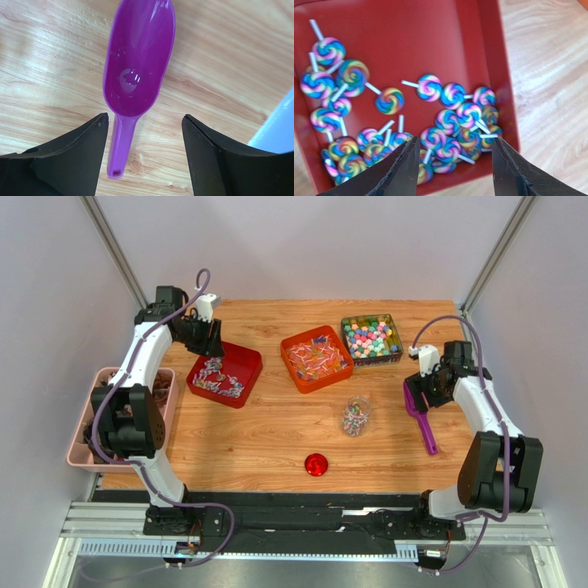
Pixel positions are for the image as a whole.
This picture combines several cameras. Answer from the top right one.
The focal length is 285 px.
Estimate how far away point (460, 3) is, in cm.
28.8
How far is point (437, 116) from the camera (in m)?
0.302
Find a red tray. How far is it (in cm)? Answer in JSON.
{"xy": [390, 9], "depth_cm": 27.3}
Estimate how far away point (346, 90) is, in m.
0.272
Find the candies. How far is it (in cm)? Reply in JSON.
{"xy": [390, 99], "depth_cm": 28.6}
